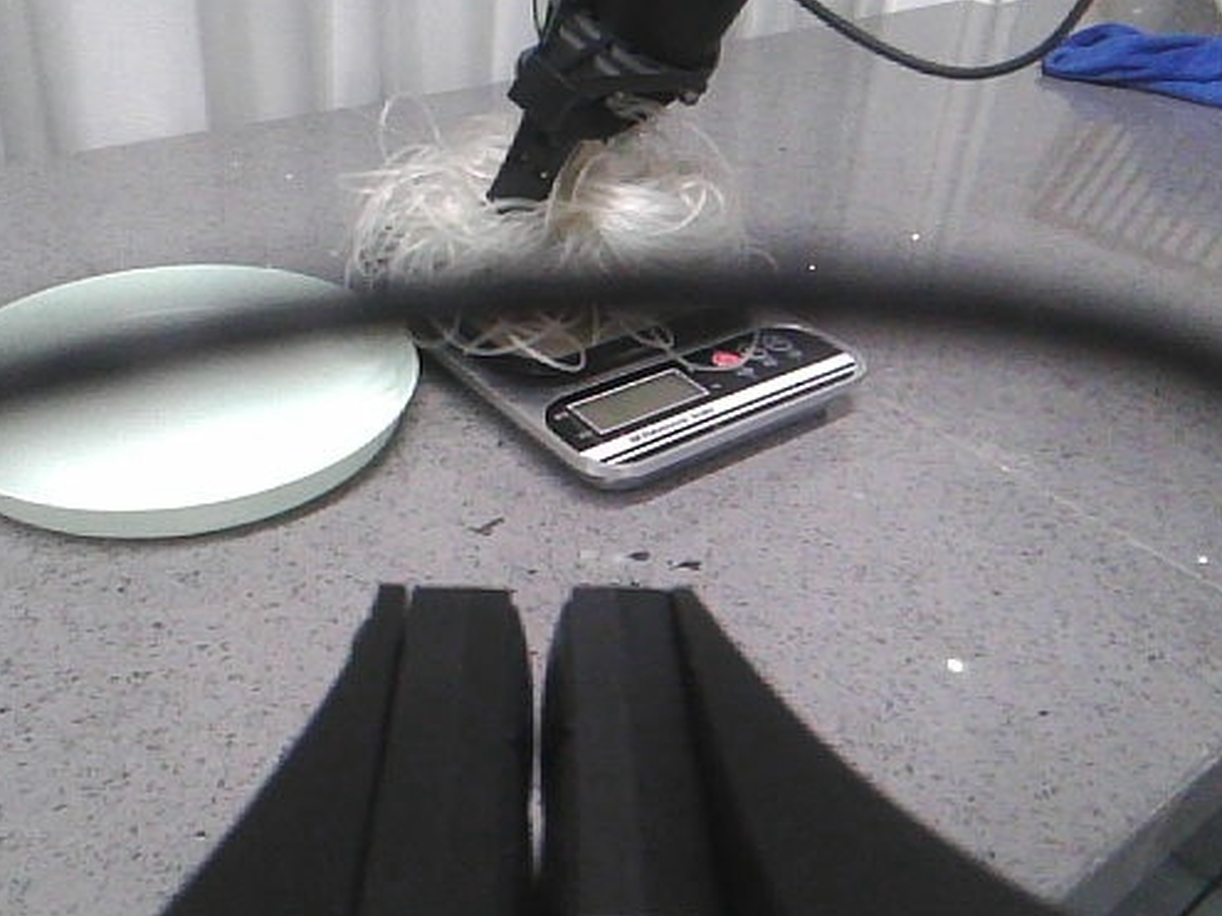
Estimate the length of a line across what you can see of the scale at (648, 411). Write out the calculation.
Physical span ≈ 14.6 cm
Edge pixels: (508, 420), (861, 376)
Span in the image = √((861 - 508)² + (420 - 376)²) = 356 px
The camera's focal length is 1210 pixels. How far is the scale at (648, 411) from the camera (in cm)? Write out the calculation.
Depth = focal length × physical span / span in the image = 1210 × 14.6 / 356 = 49.6 cm
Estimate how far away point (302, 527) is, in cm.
42.1
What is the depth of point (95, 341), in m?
0.52
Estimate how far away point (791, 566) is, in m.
0.41
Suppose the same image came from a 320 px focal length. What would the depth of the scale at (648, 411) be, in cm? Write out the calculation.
Depth = focal length × physical span / span in the image = 320 × 14.6 / 356 = 13.1 cm
